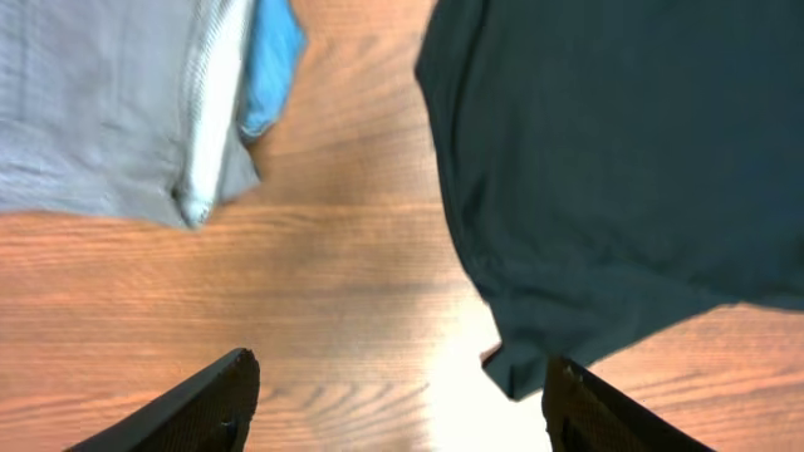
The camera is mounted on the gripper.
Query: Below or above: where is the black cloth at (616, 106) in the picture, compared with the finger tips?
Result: Above.
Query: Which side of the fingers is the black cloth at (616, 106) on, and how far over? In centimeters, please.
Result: 15.9 centimeters right.
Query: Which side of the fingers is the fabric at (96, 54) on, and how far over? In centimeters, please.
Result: 16.9 centimeters left.
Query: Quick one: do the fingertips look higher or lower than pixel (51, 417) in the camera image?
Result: Higher.
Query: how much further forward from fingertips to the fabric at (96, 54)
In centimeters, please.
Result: 17.0 centimeters.
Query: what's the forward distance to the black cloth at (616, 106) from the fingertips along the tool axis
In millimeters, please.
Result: 242 millimeters.
